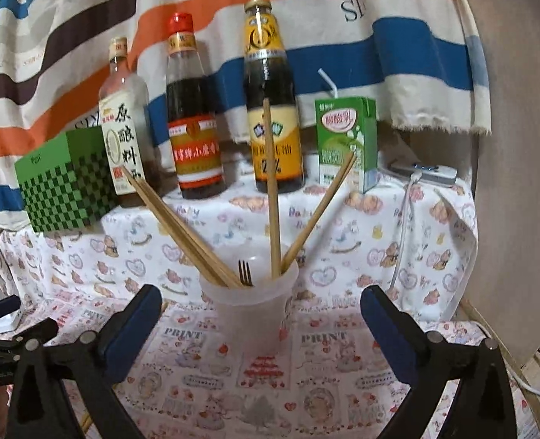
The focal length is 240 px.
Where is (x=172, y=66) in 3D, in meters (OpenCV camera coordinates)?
(-0.120, -0.191, 0.230)

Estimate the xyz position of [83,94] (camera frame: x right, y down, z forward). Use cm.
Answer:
(-32.6, -22.0, 27.2)

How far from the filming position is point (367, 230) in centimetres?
26.7

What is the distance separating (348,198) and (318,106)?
0.114 metres

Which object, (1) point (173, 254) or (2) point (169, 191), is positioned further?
(2) point (169, 191)

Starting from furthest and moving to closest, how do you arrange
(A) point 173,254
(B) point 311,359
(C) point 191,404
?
(A) point 173,254 → (B) point 311,359 → (C) point 191,404

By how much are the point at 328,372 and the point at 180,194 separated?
0.293 metres

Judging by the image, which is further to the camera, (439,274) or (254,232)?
(439,274)

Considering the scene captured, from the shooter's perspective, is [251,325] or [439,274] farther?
[439,274]

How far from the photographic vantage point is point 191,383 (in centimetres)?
19.1

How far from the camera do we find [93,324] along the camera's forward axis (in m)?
0.259

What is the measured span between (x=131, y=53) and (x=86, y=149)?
0.160 m

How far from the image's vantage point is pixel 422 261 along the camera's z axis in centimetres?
26.8

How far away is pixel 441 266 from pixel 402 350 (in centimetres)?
31.9

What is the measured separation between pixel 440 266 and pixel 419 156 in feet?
0.599

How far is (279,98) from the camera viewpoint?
0.228 meters

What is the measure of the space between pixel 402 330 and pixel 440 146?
0.339m

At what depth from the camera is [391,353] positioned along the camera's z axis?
0.070 metres

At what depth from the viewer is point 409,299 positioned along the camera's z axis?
28.4 cm

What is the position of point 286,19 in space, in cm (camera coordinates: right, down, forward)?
(2.3, -25.1, 21.7)

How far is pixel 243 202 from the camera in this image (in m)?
0.262

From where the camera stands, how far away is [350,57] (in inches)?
9.49

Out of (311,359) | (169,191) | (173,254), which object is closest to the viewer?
(311,359)
